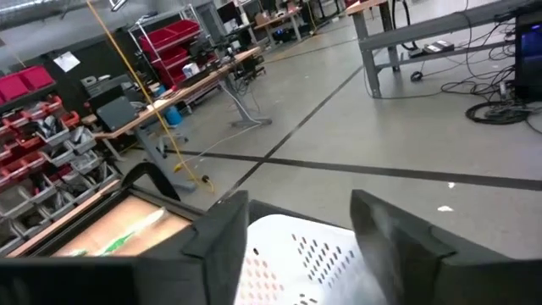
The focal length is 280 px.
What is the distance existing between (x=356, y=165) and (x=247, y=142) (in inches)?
50.56

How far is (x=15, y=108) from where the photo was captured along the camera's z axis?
1660mm

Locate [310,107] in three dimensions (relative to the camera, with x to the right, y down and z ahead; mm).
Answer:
(408, -502, 2933)

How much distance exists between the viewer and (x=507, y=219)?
3.628 feet

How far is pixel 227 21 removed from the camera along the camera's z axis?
4980mm

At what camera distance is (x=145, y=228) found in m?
0.47

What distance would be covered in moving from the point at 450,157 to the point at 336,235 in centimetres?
161.1

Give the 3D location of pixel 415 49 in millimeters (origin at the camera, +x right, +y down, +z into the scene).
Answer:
(1234, -902, 2348)

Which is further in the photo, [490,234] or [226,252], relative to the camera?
[490,234]

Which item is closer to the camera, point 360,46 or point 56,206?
point 56,206

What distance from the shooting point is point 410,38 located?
6.703ft

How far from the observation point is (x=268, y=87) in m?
4.24

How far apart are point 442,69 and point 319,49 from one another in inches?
114.14

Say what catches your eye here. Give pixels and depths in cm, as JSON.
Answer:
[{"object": "basket", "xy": [288, 253], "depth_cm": 25.4}]

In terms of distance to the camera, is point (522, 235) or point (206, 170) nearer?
point (522, 235)

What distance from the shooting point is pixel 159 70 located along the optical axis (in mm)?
4660

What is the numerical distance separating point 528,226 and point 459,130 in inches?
30.26

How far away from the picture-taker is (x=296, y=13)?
604.5 cm
